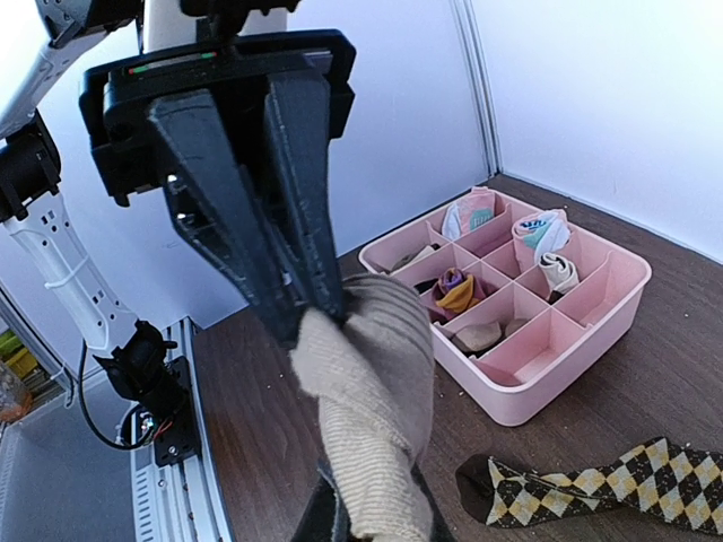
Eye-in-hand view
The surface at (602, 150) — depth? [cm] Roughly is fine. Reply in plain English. Close to 54 cm.
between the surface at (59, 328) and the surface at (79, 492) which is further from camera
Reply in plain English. My answer is the surface at (59, 328).
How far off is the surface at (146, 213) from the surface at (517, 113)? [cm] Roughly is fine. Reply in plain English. Around 72 cm, point to point.
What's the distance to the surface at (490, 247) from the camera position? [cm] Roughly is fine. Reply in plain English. Its depth is about 52 cm.
